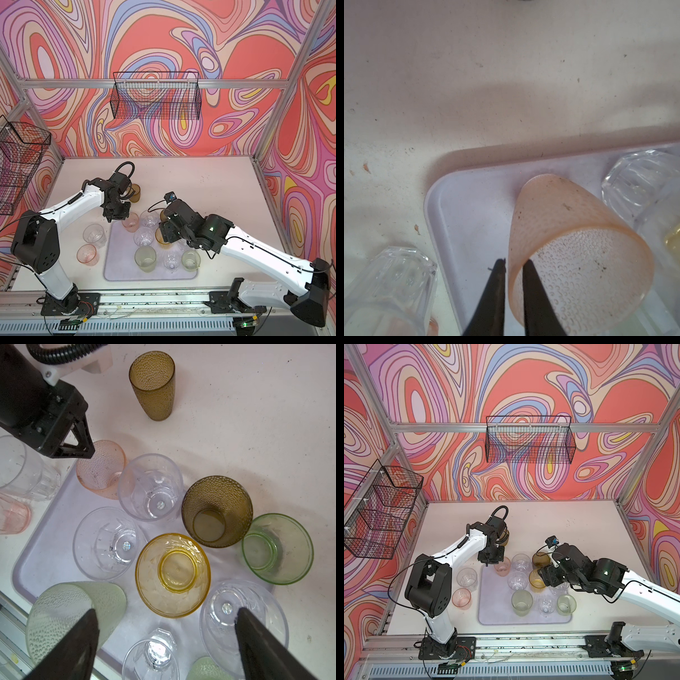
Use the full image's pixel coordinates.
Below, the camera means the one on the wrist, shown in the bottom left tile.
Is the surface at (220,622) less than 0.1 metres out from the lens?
no
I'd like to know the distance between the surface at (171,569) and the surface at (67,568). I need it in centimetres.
The distance separating the surface at (171,569) and the surface at (67,568) is roughly 17.6 centimetres.
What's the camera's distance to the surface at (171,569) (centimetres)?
The surface at (171,569) lies at roughly 29.1 centimetres from the camera.
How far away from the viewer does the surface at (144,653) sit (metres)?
Seen from the camera, the surface at (144,653) lies at a depth of 0.272 metres.
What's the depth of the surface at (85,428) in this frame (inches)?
The estimated depth of the surface at (85,428) from the camera is 9.2 inches.
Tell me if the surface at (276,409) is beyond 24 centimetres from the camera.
yes
